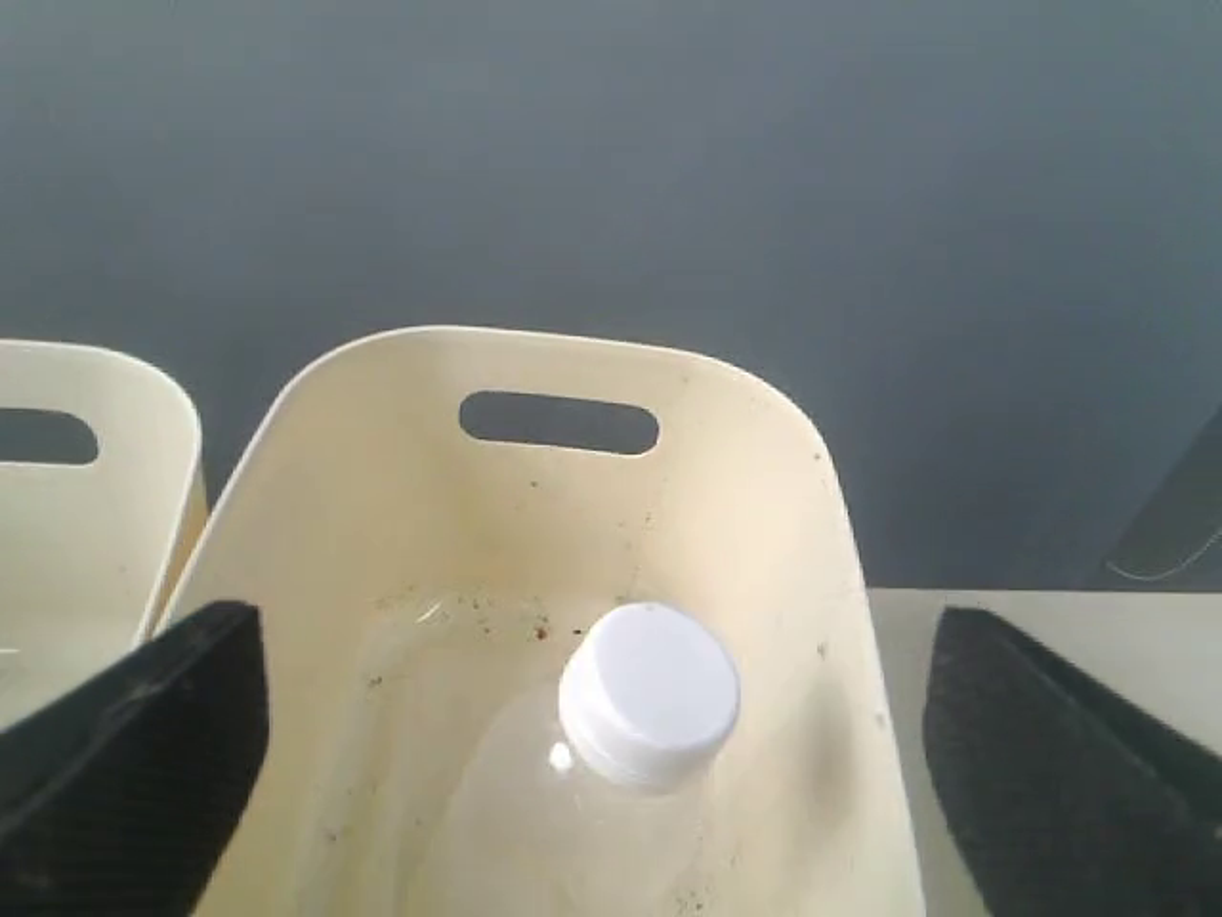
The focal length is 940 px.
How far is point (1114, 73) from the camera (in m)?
0.598
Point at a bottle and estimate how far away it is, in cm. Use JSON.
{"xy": [575, 803], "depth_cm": 34.7}
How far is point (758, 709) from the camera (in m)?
0.319
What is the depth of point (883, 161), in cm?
63.3
